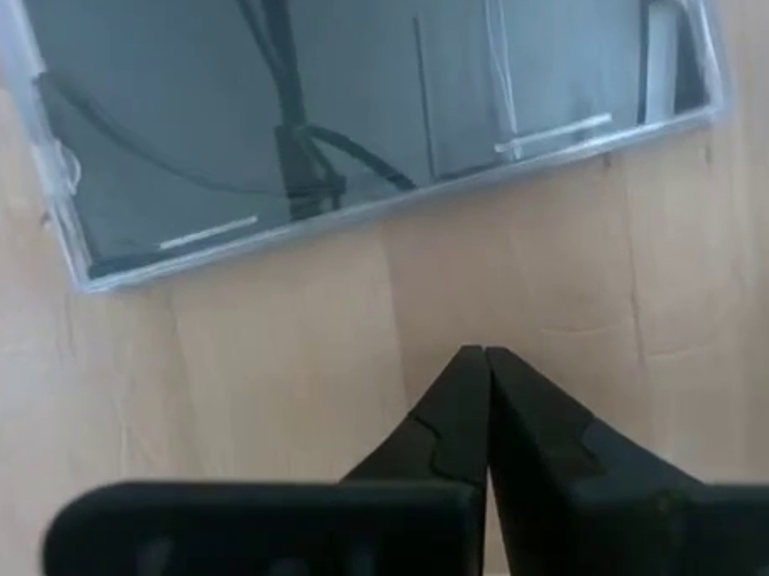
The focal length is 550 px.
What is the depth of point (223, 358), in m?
0.11
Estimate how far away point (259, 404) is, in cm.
10.7
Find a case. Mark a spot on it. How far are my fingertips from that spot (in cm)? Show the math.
Where the fingertips would meet: at (482, 383), depth ~ 10.9 cm
Case: at (249, 117), depth ~ 10.0 cm
Ahead = object depth - fingertip depth = 10.0 - 10.9 = -0.9 cm
Right of the fingertips ~ -4.4 cm
Down from the fingertips ~ -5.0 cm
Straight-line distance = sqrt(ahead**2 + right**2 + down**2) = sqrt((-0.9)**2 + (-4.4)**2 + (-5.0)**2) = 6.7 cm
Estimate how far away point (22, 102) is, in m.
0.10
